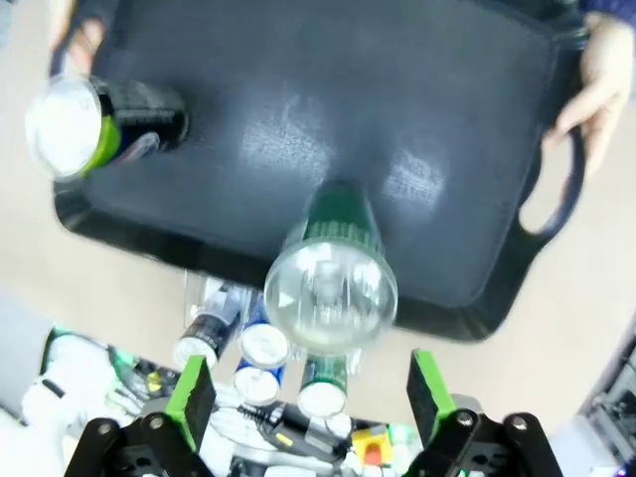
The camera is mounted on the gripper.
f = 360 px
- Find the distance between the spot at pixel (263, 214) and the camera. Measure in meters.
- 0.405 m
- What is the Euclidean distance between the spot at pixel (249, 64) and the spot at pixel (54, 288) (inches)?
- 19.8 in
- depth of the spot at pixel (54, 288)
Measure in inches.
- 20.3 in
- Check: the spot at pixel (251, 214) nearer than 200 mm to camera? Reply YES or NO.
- NO
